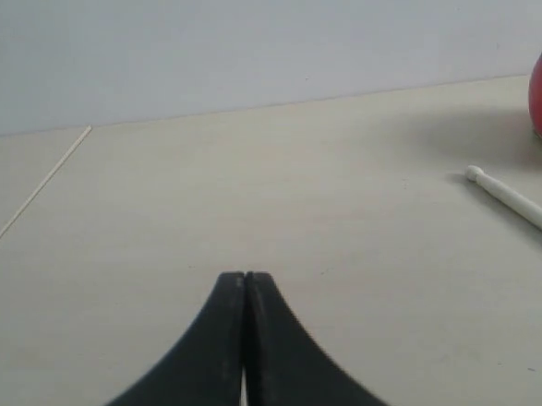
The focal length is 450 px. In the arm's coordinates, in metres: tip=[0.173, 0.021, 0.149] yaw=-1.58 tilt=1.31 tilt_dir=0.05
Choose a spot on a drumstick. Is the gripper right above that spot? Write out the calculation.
Drumstick: at (520, 204)
Spot straight below the gripper: below the picture
Error right in the picture ≈ 0.204 m
Error up in the picture ≈ 0.236 m
Picture right, in the arm's axes = (cos(yaw), sin(yaw)) = (cos(-1.58), sin(-1.58)) = (-0.009, -1.000)
Picture up, in the arm's axes = (-sin(yaw), cos(yaw)) = (1.000, -0.009)
Move = error right · picture right + error up · picture up = 0.204 · (-0.009, -1.000) + 0.236 · (1.000, -0.009) = (0.234, -0.206) m
New position = tip + move = (0.173, 0.021) + (0.234, -0.206) = (0.407, -0.185) m
Length of the move = √(0.234² + (-0.206)²) = 0.312 m
Lined up (within 0.02 m)? 0.312 ≥ 0.02, so no
